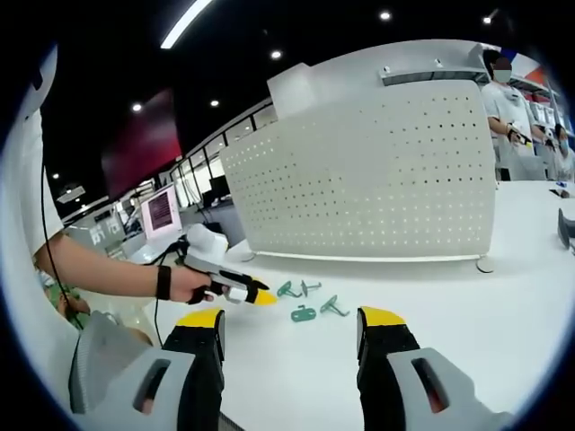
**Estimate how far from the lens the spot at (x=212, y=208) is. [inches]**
The camera is 104.9 in from the spot at (x=212, y=208).

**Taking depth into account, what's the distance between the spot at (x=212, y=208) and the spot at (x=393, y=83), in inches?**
It's about 118.6 in.

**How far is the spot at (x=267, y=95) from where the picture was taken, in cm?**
Depth: 326.9 cm.

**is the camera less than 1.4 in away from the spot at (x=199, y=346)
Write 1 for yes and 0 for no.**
0

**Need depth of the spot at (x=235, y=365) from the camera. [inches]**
9.3 in, roughly.

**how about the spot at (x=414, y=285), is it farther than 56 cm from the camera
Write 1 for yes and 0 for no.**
0

